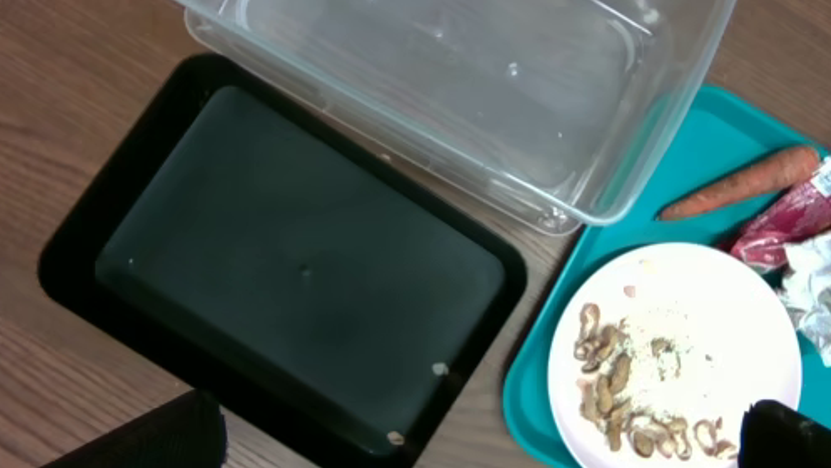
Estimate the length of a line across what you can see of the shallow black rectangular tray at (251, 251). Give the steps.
True size ≈ 27.8 cm
Edges: (111, 160), (461, 385)
Size in pixels = √((461 - 111)² + (385 - 160)²) = 416 px
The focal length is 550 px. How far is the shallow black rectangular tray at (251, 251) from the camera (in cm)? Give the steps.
Depth = focal length · true size / size in pixels = 550 · 27.8 / 416 = 36.8 cm
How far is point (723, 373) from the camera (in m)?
0.400
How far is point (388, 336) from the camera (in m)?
0.386
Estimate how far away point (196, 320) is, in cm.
37.4
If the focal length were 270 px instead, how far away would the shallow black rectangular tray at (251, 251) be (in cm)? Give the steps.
Depth = focal length · true size / size in pixels = 270 · 27.8 / 416 = 18.0 cm
